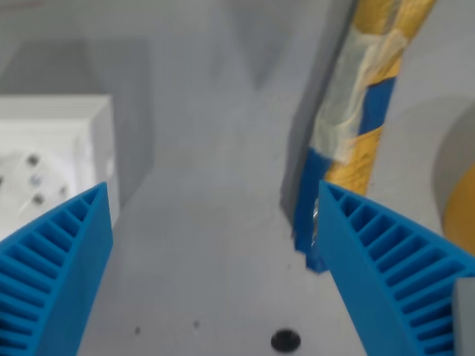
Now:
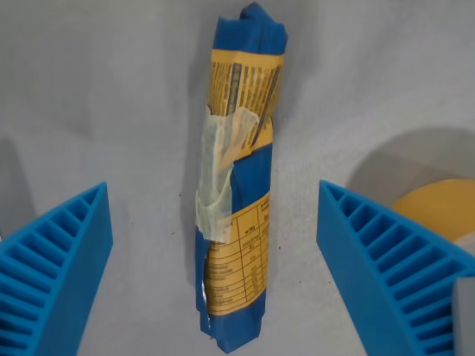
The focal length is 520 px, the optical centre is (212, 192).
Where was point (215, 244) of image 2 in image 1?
[335, 164]
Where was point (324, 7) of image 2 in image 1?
out of view
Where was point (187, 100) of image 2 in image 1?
[321, 24]
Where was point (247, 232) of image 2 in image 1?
[362, 157]
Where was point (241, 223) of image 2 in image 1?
[360, 147]
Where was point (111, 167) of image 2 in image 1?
[232, 80]
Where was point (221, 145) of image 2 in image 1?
[367, 65]
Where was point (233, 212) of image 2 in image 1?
[358, 134]
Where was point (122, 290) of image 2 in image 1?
[213, 206]
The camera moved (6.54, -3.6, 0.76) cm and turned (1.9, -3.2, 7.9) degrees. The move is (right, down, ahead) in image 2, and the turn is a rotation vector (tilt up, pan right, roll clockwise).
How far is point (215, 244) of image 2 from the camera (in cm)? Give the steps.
In image 1: (335, 164)
Lens distortion: small
Without the rotation = (335, 164) rotated by (-1.9, 3.2, -7.9) degrees = (362, 162)
Disparity in x = 362 - 215 = 147 px
Pixels from centre = 362 - 212 = 150 px
Depth = (focal length · move right - pixels from centre · move ahead) / disparity = (520 · 6.54 - 150 · 0.76) / 147 = (3400.8 - 114) / 147 = 3286.8 / 147 = 22.4 cm
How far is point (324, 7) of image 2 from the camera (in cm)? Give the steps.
In image 1: out of view, so can't triangulate
Estimated depth ≈ 22.4 cm
